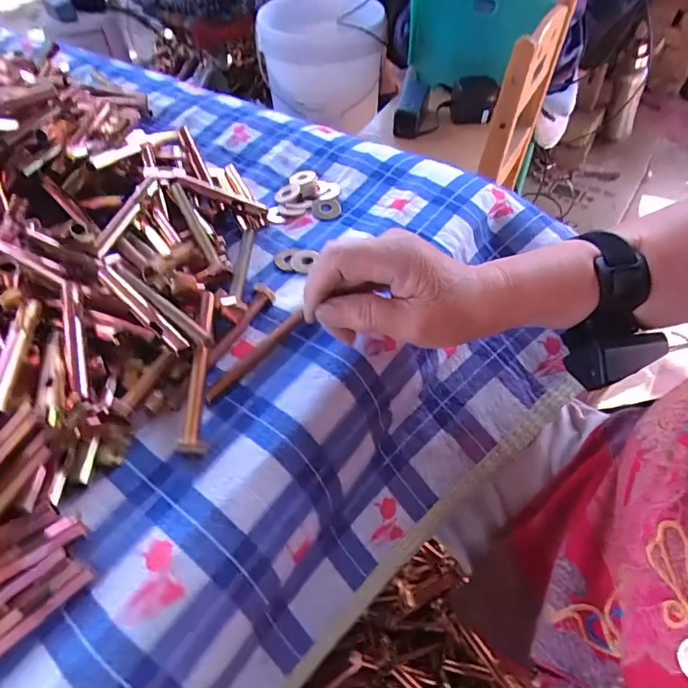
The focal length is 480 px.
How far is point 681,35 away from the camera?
1.35m

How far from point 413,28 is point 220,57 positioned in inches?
31.39

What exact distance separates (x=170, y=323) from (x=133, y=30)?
1.67 metres

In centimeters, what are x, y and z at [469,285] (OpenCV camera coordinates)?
(7.2, -3.4, 27.5)

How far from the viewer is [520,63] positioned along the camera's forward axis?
68.0 centimetres

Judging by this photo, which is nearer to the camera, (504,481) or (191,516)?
(191,516)

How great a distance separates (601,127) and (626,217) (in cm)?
26.1

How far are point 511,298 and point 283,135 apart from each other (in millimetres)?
306

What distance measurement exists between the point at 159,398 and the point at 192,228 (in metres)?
0.14

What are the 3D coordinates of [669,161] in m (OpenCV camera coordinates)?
(0.909, -0.509, 1.336)

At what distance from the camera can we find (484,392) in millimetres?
384

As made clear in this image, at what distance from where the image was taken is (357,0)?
1059 mm

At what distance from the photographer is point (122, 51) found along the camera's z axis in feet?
5.11

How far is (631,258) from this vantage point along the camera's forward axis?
0.31 metres

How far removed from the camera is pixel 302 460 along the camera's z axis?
27.6 centimetres

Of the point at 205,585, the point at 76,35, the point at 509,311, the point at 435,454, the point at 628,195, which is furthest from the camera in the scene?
the point at 76,35

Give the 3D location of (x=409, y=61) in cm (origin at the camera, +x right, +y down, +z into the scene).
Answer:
(13.8, -59.8, 101.2)

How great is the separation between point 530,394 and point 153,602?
30.3 cm

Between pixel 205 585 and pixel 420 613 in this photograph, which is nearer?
pixel 205 585

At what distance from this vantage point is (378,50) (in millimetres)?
1007

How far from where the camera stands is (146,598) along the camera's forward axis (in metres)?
0.22

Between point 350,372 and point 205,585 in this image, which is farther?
point 350,372

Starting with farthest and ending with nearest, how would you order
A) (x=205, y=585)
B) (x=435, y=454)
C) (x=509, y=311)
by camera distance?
(x=435, y=454), (x=509, y=311), (x=205, y=585)
